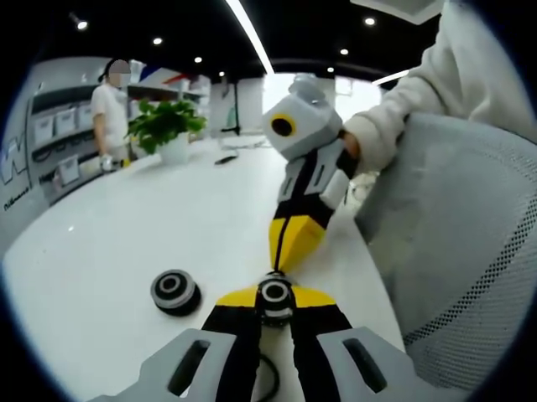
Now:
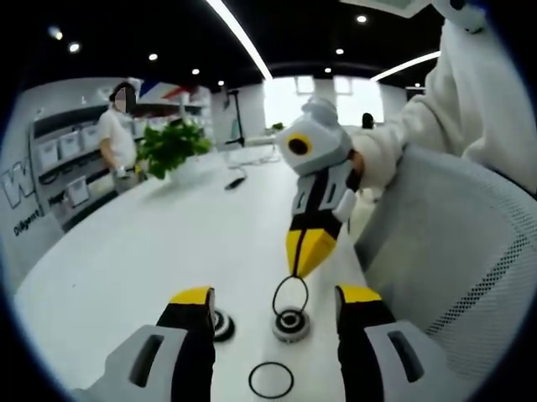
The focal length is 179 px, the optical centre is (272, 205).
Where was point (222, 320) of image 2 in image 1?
[184, 286]
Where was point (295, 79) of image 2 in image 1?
[297, 75]
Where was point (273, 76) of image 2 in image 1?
[275, 71]
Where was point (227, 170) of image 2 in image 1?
[220, 150]
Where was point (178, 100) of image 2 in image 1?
[177, 86]
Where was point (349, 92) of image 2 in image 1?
[349, 93]
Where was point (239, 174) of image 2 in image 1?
[231, 153]
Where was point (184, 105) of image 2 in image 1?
[182, 92]
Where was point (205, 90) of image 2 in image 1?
[205, 79]
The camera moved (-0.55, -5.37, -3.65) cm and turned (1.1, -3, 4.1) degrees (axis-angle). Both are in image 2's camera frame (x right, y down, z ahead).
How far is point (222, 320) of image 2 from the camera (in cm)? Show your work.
Same point in image 1: (184, 286)
Lens distortion: too large to triangulate
Estimated depth ~ 16.4 cm
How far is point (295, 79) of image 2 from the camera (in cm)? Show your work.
Same point in image 1: (297, 75)
Lens distortion: too large to triangulate
Estimated depth ~ 415.0 cm
